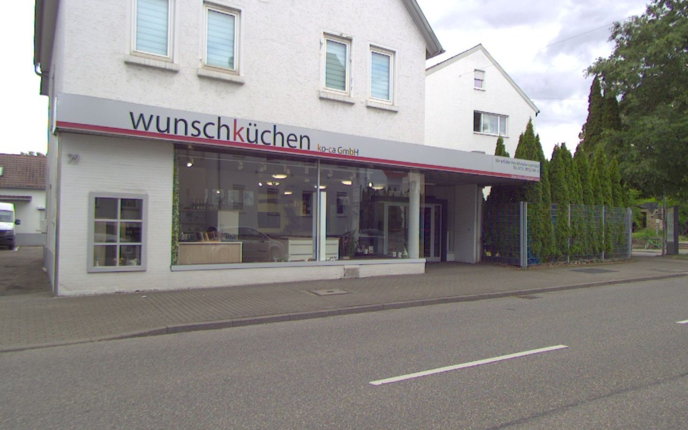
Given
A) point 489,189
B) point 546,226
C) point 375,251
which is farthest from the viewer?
point 489,189

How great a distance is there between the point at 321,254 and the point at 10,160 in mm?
32225

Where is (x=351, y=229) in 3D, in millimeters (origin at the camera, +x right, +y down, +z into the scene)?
(232, 472, 16270)

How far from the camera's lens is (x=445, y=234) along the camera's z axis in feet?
62.8

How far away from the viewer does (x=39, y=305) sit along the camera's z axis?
7882mm

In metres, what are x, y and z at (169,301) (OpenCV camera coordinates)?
(-3.14, 1.48, 8.61)

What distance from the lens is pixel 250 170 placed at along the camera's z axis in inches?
648

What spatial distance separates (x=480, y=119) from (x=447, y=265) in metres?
21.0

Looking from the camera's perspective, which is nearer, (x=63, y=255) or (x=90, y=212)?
(x=63, y=255)

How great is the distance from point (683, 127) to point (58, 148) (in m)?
22.7

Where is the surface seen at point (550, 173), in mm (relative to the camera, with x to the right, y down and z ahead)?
(7464, -1425, 17648)

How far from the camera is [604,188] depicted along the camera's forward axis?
774 inches

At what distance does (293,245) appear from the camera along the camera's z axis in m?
13.4

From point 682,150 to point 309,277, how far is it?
20519 mm

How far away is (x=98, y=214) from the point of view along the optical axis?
9.63 meters

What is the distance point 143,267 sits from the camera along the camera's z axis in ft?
31.9

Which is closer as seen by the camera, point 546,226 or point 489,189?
point 546,226

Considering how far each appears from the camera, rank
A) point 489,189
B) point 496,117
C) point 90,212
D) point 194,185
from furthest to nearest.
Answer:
1. point 496,117
2. point 489,189
3. point 194,185
4. point 90,212

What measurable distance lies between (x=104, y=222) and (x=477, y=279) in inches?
350

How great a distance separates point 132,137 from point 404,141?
672 centimetres

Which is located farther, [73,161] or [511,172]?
[511,172]

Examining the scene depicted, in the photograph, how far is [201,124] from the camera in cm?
988

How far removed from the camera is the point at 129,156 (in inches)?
377
